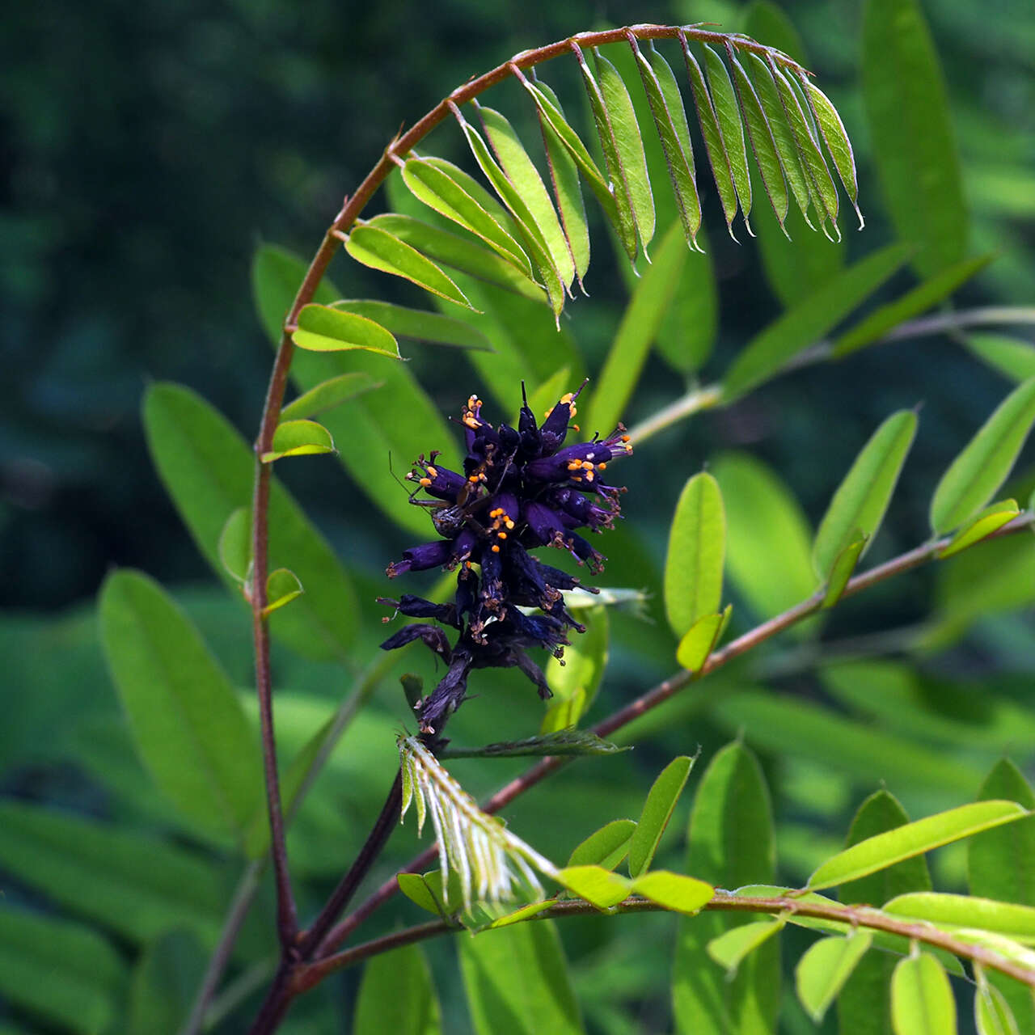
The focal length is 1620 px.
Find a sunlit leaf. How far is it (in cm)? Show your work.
Pixel: (226, 491)
Edges: (152, 385), (349, 648)
Size in the image = √((349 - 152)² + (648 - 385)²) = 329 px
Real size ≈ 3.3 cm
Depth = focal length · real size / size in the image = 1620 · 3.3 / 329 = 16.2 cm
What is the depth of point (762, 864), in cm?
14.0
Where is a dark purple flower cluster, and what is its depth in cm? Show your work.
Pixel: (500, 543)
Edges: (432, 736), (568, 394)
Size in the image = √((568 - 432)² + (736 - 394)²) = 368 px
Real size ≈ 2.6 cm
Depth = focal length · real size / size in the image = 1620 · 2.6 / 368 = 11.4 cm
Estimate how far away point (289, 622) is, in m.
0.16
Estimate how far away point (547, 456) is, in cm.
11.6
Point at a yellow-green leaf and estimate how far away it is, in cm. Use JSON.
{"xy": [342, 332], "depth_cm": 11.8}
